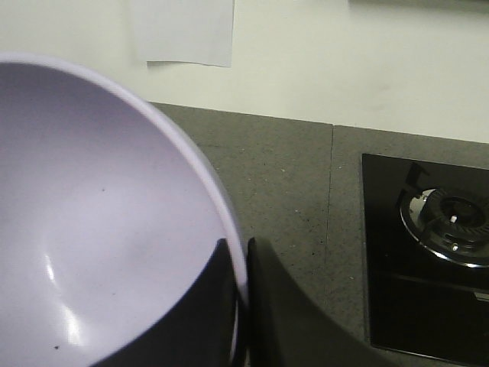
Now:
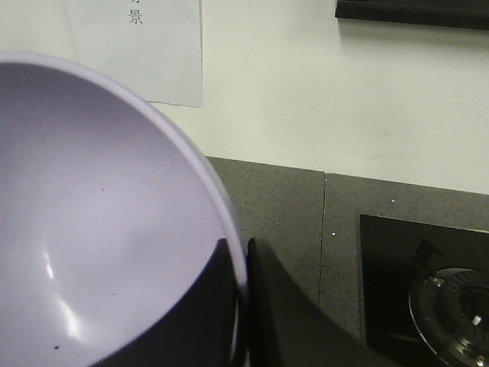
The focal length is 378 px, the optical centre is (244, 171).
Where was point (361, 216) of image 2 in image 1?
[363, 155]
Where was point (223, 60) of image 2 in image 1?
[250, 24]
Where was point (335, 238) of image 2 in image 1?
[341, 170]
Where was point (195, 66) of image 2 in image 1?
[226, 29]
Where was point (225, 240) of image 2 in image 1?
on the gripper
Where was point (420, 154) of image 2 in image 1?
[413, 106]
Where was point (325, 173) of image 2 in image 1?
[333, 125]
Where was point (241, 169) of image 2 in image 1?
[262, 122]
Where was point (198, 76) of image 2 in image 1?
[228, 39]
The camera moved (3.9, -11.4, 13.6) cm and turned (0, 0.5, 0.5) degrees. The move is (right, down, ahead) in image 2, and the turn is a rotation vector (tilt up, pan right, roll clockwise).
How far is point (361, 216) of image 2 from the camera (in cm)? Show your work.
In image 1: (363, 155)
Lens distortion: small
With the camera's turn undone = (363, 155) rotated by (0, -0.5, -0.5) degrees = (359, 154)
Shift in y = 154 - 216 = -62 px
Pixels from centre = 154 - 171 = -17 px
Depth = (focal length * move down - pixels from centre * move ahead) / shift = (378 * (-11.4) - (-17) * 13.6) / (-62) = (-4309.2 - (-231.2)) / (-62) = -4078 / (-62) = 65.8 cm
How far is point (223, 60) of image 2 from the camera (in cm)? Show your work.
In image 1: (250, 24)
Lens distortion: small
With the camera's turn undone = (250, 24) rotated by (0, -0.5, -0.5) degrees = (245, 24)
Shift in y = 24 - 60 = -36 px
Pixels from centre = 24 - 171 = -147 px
Depth = (focal length * move down - pixels from centre * move ahead) / shift = (378 * (-11.4) - (-147) * 13.6) / (-36) = (-4309.2 - (-1999.2)) / (-36) = -2310 / (-36) = 64.2 cm
